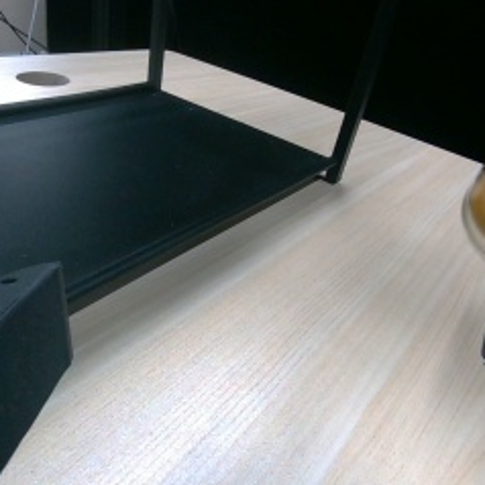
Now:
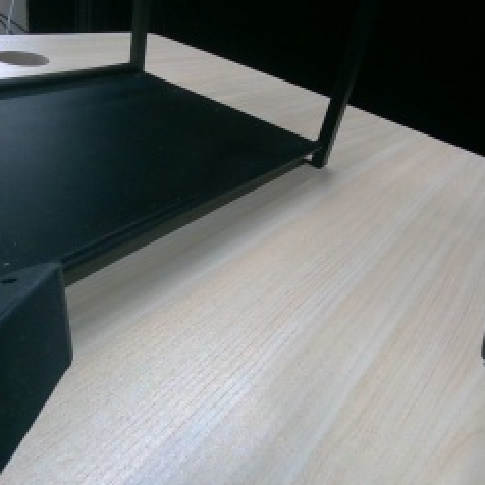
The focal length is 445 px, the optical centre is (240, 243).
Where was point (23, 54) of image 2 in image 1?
[44, 74]
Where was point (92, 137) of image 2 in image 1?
[112, 157]
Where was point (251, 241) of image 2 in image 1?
[267, 258]
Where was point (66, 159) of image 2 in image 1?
[88, 179]
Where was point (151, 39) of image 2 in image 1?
[168, 56]
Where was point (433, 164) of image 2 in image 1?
[446, 177]
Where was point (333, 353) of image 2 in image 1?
[348, 370]
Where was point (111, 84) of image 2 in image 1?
[129, 103]
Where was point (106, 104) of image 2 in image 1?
[126, 124]
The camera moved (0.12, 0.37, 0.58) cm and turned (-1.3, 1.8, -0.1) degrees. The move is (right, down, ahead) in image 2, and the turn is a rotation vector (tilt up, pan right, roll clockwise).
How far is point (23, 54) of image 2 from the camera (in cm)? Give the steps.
Match in image 1: (44, 74)
Lens distortion: small
With the camera's turn undone = (44, 74) rotated by (1.3, -1.8, 0.1) degrees = (26, 59)
Disparity in y = 59 − 54 = 5 px, too small to triangulate
Depth by eye ≈ 41.3 cm
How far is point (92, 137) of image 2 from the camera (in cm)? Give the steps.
Match in image 1: (112, 157)
Lens distortion: small
With the camera's turn undone = (112, 157) rotated by (1.3, -1.8, 0.1) degrees = (96, 145)
Disparity in y = 145 − 137 = 8 px, too small to triangulate
Depth by eye ≈ 26.4 cm
